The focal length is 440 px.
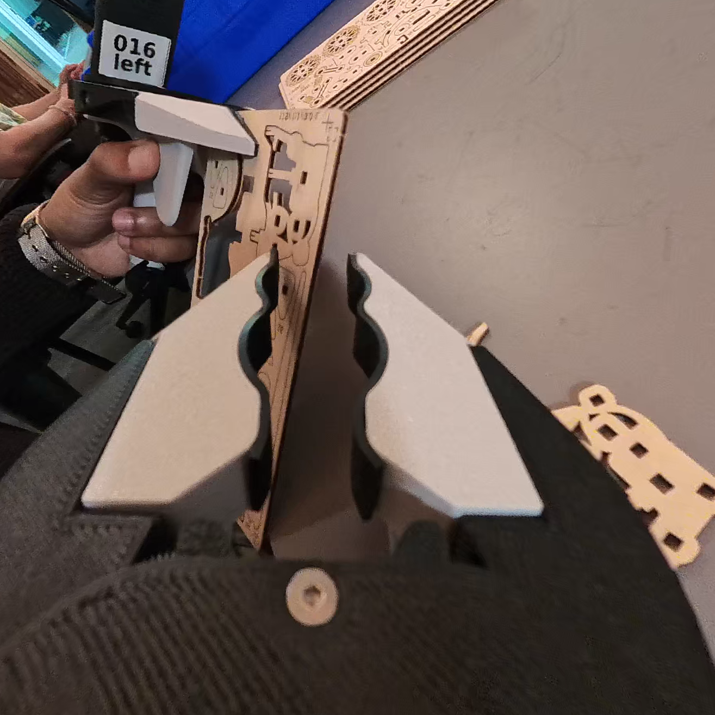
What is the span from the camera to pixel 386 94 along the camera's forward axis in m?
0.269

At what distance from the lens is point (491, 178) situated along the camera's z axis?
20.0 cm

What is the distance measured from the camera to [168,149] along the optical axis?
0.595ft

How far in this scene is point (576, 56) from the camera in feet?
0.673

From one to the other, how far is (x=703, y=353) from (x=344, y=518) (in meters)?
0.124

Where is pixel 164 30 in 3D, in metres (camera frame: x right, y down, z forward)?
(-0.117, -0.197, 0.227)

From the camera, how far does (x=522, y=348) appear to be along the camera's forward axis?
163 millimetres

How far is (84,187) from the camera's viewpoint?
0.215m

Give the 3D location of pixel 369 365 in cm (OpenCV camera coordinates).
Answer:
(0.2, 0.1, 10.8)

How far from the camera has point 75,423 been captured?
73 mm

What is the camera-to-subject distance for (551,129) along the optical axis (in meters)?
0.195

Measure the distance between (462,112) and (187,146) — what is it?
0.486ft

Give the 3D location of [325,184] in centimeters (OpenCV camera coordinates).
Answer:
(-1.1, -5.6, 13.4)

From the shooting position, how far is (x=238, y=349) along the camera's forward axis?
9.0cm
